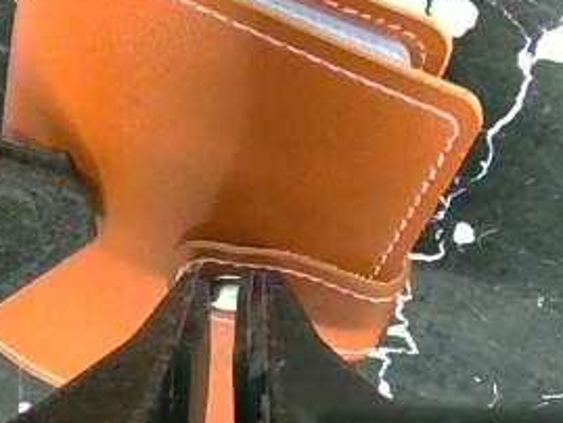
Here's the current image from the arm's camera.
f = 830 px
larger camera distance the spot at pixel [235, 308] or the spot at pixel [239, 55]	The spot at pixel [235, 308]
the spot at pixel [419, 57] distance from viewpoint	131 mm
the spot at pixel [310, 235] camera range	140 mm
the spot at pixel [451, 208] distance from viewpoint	151 mm
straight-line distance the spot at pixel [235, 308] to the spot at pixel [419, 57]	54 mm
